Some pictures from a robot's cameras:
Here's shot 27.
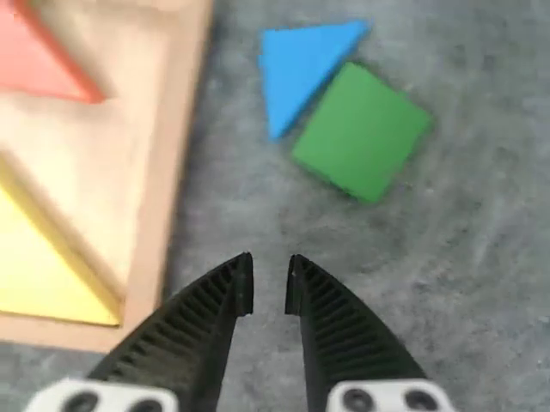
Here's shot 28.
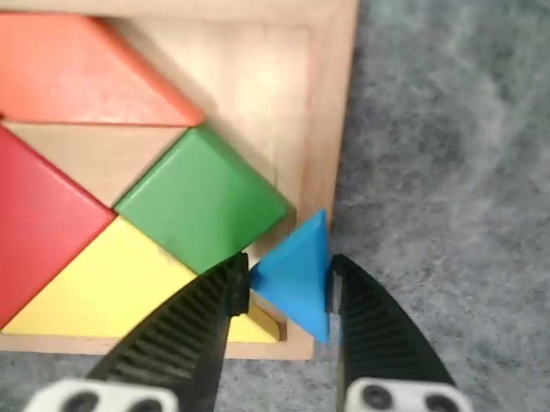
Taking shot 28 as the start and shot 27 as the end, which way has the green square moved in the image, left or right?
right

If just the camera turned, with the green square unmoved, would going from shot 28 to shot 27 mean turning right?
no

